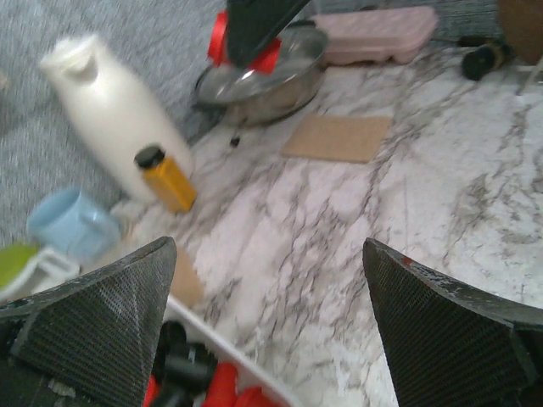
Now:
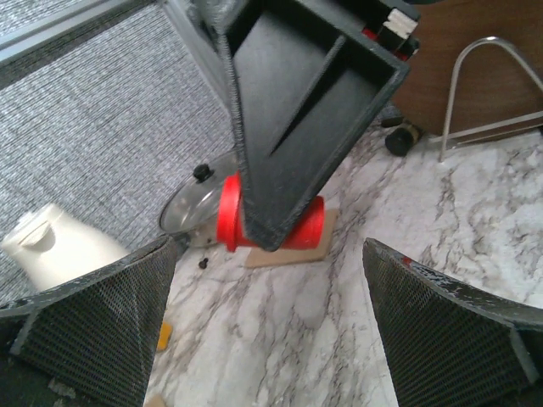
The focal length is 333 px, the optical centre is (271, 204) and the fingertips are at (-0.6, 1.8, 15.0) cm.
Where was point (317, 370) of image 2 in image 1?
[345, 258]
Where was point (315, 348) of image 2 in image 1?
[345, 240]
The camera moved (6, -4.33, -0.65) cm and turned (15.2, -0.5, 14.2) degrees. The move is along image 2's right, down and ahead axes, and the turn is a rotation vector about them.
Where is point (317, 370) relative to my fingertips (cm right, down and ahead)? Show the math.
Match in image 1: (345, 258)
Lens distortion: small
Corrected for the turn = (345, 258) rotated by (-15.2, 0.5, -14.2) degrees = (377, 332)
Shift in x = 377 - 317 = 60 px
Pixels from centre = 377 - 271 = 106 px
Depth = (focal length × move right - pixels from centre × move ahead) / shift = (333 × 6 - 106 × (-0.65)) / 60 = (1998 - (-68.9)) / 60 = 2066.9 / 60 = 34.4 cm
Right of the camera ≈ 4.9 cm
Down from the camera ≈ 17.2 cm
From the fingertips = (right, down, depth) - fingertips = (4.9, 17.2, 34.4) - (-0.6, 1.8, 15.0) = (5.5, 15.4, 19.4) cm
Between the fingers? no
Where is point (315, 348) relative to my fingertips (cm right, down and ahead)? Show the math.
Match in image 1: (345, 240)
Lens distortion: small
Corrected for the turn = (345, 240) rotated by (-15.2, 0.5, -14.2) degrees = (371, 312)
Shift in x = 371 - 315 = 56 px
Pixels from centre = 371 - 271 = 100 px
Depth = (focal length × move right - pixels from centre × move ahead) / shift = (333 × 6 - 100 × (-0.65)) / 56 = (1998 - (-65)) / 56 = 2063 / 56 = 36.8 cm
Right of the camera = (x - centre x) × depth / focal length = (315 - 271) × 36.8 / 333 = 4.9 cm
Down from the camera = (y - centre y) × depth / focal length = (348 - 204) × 36.8 / 333 = 15.9 cm
From the fingertips = (right, down, depth) - fingertips = (4.9, 15.9, 36.8) - (-0.6, 1.8, 15.0) = (5.5, 14.1, 21.8) cm
Between the fingers? no
